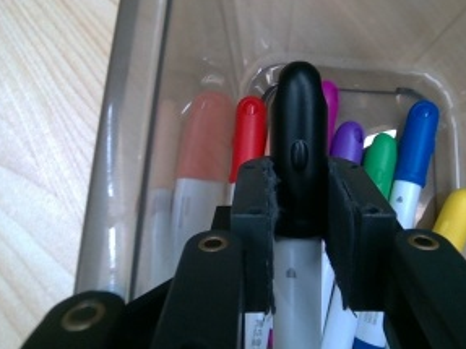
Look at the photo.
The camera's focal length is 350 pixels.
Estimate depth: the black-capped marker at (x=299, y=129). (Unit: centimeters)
9.9 centimeters
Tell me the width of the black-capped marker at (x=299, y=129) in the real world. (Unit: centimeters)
1.6 centimeters
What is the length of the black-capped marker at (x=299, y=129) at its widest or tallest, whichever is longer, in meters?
0.053 meters
